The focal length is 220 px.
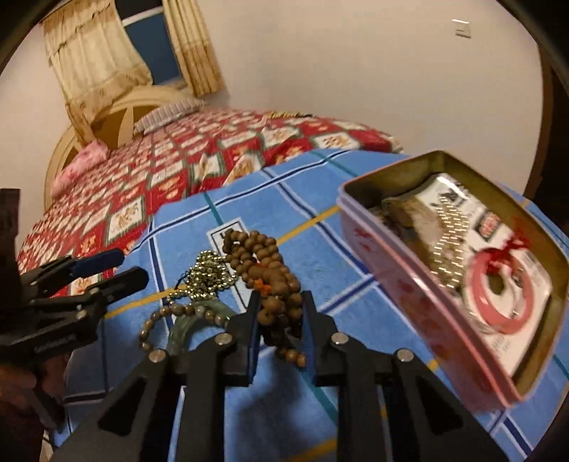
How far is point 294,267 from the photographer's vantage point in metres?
0.17

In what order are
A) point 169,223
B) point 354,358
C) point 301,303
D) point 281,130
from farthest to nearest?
point 281,130 > point 169,223 > point 301,303 > point 354,358

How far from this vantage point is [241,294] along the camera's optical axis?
162 mm

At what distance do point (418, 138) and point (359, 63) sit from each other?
1.912 ft

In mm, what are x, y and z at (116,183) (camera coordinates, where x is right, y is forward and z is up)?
(-508, 526, 187)

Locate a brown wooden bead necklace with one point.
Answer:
(265, 273)

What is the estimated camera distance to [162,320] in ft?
0.50

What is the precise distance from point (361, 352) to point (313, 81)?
1.78 meters

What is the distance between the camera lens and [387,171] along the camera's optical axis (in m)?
0.17

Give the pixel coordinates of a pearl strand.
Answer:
(448, 227)

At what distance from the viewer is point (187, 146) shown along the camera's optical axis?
0.58 m

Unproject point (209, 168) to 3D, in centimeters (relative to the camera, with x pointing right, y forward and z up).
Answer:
(-11.5, 34.1, 12.6)

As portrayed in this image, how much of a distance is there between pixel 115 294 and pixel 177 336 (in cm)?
5.5

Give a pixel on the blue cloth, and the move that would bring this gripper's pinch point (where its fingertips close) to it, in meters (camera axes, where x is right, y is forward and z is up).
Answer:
(320,248), offset (0.034, 0.049, 0.032)

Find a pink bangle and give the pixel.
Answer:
(498, 291)

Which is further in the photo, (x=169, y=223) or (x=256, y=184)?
(x=256, y=184)

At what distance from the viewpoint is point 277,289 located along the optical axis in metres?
0.10

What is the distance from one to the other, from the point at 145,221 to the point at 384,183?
313mm

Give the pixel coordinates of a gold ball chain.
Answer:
[206,273]

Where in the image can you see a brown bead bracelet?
[177,310]

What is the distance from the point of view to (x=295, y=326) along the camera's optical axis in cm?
10.4

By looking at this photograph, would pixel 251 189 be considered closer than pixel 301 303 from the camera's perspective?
No

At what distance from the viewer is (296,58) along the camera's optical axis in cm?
123.8
